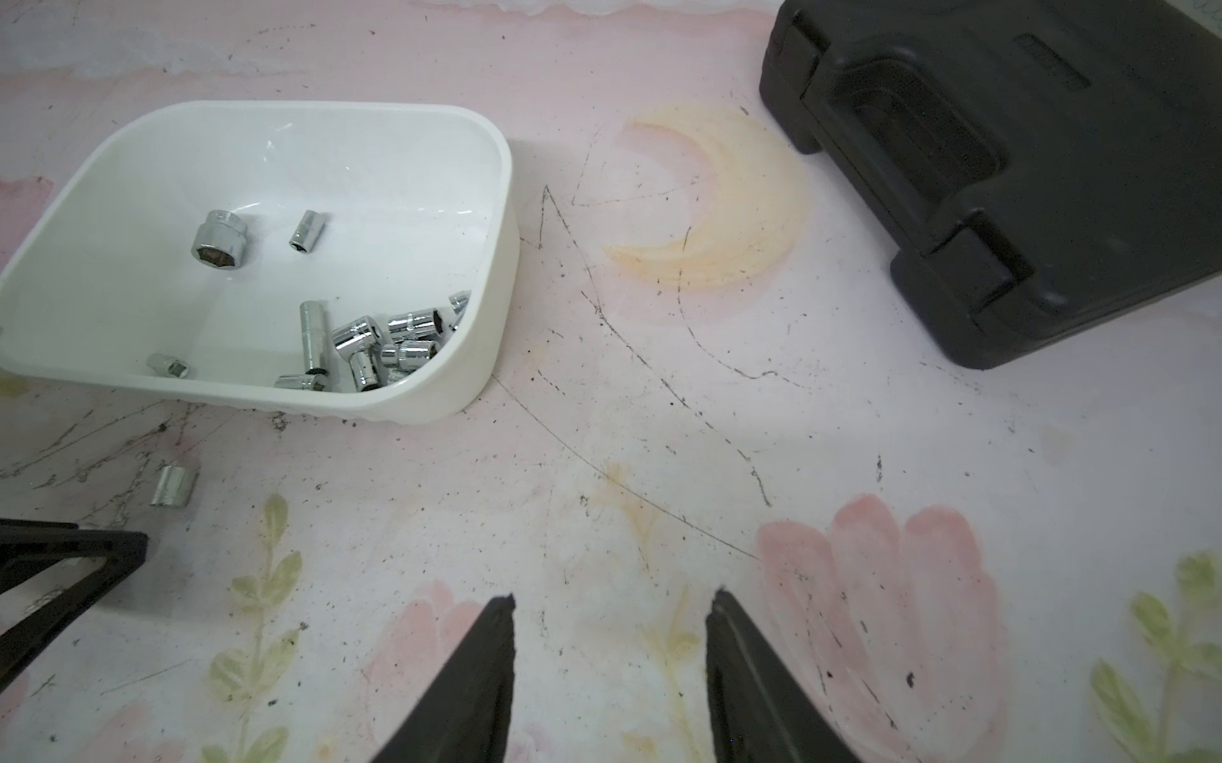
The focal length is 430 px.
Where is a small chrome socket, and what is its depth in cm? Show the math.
Position in the image: (218, 247)
Edge pixels: (213, 267), (227, 211)
Size in the image = √((227 - 213)² + (267 - 211)²) = 58 px
True size ≈ 3.6 cm
Distance from the camera = focal length × true size / size in the image = 430 × 3.6 / 58 = 26.7 cm
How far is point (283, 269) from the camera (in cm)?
28.6
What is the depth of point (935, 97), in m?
0.23
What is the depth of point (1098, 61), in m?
0.22
